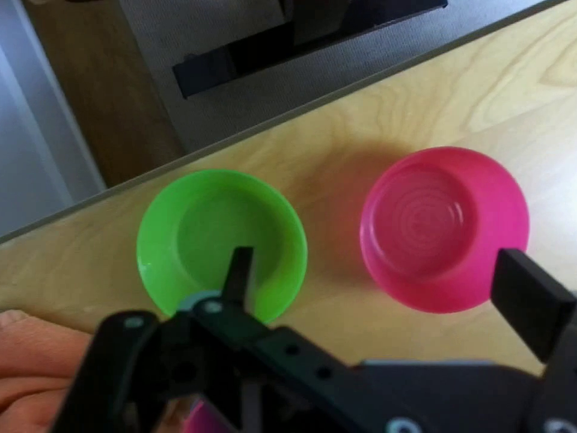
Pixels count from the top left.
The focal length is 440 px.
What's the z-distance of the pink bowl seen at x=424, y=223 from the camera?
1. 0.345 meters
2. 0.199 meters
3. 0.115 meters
1.
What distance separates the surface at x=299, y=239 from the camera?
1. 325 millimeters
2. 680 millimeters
1.
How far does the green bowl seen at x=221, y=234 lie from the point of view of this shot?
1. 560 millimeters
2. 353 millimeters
2.
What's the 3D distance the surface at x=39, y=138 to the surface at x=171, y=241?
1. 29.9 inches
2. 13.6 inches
1.
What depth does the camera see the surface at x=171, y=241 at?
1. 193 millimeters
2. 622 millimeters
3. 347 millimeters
3.
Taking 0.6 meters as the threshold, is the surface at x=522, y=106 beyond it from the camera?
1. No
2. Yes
1.
